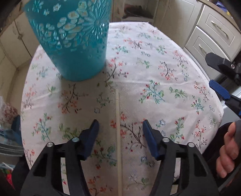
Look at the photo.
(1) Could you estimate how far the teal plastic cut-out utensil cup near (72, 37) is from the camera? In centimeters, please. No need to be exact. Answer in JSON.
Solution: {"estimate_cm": 8}
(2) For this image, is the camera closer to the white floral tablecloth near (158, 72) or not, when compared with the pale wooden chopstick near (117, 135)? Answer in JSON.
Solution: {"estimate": false}
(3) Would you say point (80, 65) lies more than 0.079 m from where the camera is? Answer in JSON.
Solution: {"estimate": true}
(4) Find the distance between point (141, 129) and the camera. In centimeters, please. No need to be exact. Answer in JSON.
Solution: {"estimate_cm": 12}
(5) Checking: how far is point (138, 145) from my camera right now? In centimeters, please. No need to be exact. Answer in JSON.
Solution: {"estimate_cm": 11}
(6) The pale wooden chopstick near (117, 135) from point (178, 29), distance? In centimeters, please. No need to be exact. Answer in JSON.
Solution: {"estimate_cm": 85}
